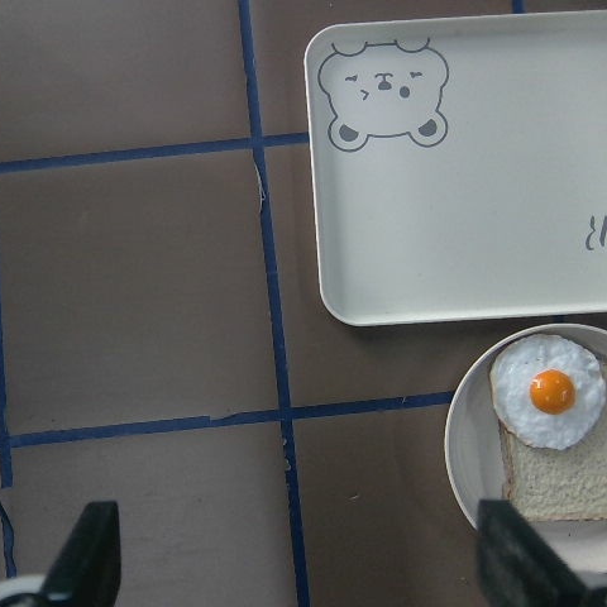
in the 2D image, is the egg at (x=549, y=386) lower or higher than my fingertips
Higher.
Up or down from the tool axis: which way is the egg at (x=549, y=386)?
Down.
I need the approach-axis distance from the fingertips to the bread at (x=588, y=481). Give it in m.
0.298 m.
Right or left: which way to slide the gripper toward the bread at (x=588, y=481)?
Right.
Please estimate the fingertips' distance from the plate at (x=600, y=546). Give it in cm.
43.5 cm.
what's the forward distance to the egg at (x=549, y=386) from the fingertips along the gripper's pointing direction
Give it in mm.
297 mm.
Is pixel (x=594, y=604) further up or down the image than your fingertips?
Down.
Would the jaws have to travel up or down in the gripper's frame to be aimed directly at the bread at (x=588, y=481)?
Down.
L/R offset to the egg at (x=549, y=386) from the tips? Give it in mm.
Right: 225 mm.
